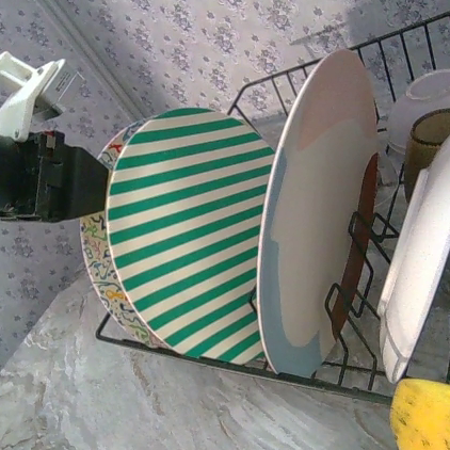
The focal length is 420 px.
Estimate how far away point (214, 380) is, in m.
0.462
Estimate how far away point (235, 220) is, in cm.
42.0
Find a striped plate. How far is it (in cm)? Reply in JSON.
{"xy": [189, 180], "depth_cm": 39.4}
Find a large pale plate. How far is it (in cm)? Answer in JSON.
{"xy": [440, 192], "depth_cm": 22.8}
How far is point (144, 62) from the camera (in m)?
0.871
